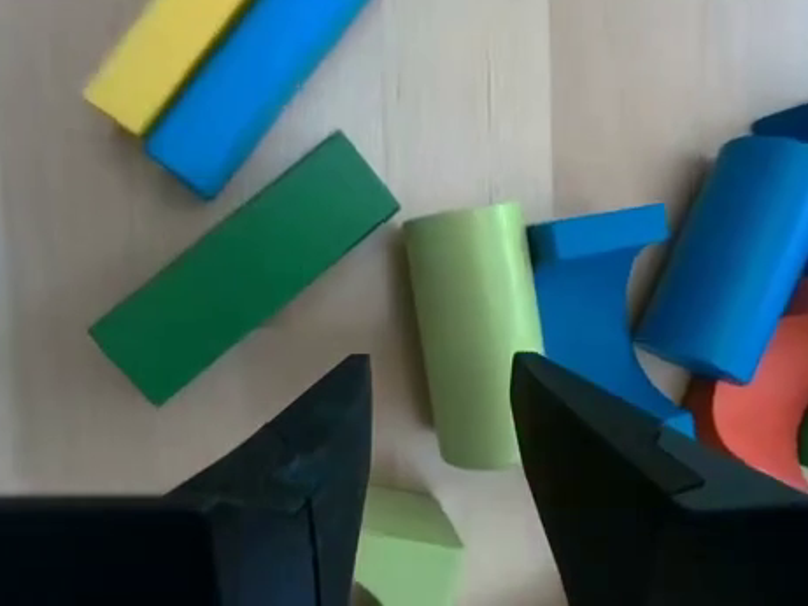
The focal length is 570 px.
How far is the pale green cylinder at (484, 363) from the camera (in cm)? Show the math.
Physical span: about 5.9 cm
Edges: (461, 210), (501, 466)
Span in pixels = sqrt((501 - 461)^2 + (466 - 210)^2) = 259 px
Depth = focal length * physical span / span in pixels = 570 * 5.9 / 259 = 13.0 cm
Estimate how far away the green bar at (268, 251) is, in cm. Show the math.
Physical span: about 7.2 cm
Edges: (122, 369), (370, 169)
Span in pixels = sqrt((370 - 122)^2 + (369 - 169)^2) = 319 px
Depth = focal length * physical span / span in pixels = 570 * 7.2 / 319 = 12.9 cm
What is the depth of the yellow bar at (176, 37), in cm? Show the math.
Physical span: about 1.4 cm
Edges: (144, 12), (202, 58)
Span in pixels = sqrt((202 - 144)^2 + (58 - 12)^2) = 74 px
Depth = focal length * physical span / span in pixels = 570 * 1.4 / 74 = 10.8 cm
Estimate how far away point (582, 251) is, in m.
0.13
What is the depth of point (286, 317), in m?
0.15
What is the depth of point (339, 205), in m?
0.13
